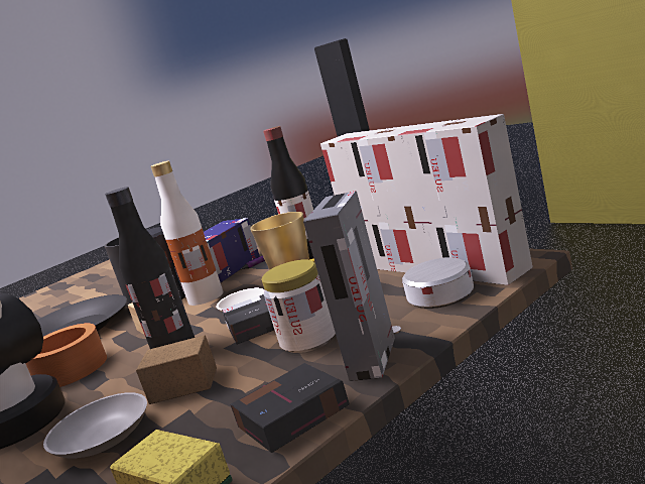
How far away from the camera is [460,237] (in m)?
0.811

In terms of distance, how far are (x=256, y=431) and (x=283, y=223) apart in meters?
0.511

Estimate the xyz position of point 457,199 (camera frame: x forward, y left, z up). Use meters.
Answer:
(0.790, -0.167, 0.053)

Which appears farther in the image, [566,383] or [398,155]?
[566,383]

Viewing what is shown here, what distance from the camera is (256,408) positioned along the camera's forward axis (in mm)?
602

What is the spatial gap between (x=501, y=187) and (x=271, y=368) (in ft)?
1.136

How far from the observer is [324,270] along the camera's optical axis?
0.625 metres

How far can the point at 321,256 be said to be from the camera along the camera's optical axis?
2.035 ft

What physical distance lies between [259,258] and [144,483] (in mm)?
658

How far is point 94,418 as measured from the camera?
717 mm

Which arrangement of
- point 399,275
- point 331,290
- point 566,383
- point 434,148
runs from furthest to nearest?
point 566,383, point 399,275, point 434,148, point 331,290

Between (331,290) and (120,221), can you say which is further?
(120,221)

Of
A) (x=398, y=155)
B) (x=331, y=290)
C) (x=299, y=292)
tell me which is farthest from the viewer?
(x=398, y=155)

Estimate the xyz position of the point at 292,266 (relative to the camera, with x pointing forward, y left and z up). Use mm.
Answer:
(767, 36, -30)

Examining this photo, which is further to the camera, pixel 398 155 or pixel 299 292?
pixel 398 155

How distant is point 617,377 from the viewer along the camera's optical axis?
66.44 inches

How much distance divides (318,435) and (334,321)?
0.114 meters

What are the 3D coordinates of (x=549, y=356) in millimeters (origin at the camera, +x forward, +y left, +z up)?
(1875, -668, -336)

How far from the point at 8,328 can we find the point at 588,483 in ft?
3.908

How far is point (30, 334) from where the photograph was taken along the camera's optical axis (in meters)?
0.764

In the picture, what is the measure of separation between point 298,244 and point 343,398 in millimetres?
416

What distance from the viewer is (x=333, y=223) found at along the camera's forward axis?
1.987ft

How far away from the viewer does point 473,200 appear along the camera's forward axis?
0.772 m
